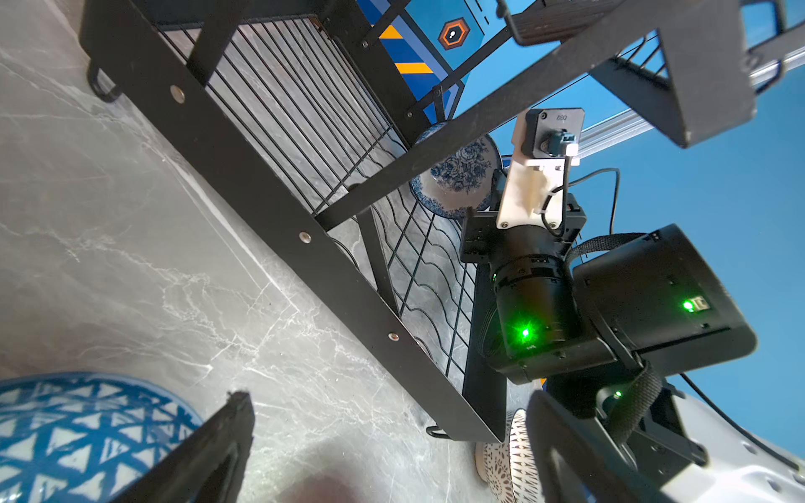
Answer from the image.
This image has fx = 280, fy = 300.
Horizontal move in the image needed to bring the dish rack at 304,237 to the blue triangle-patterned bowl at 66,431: left.
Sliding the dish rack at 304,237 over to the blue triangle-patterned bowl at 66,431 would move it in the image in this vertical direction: down.
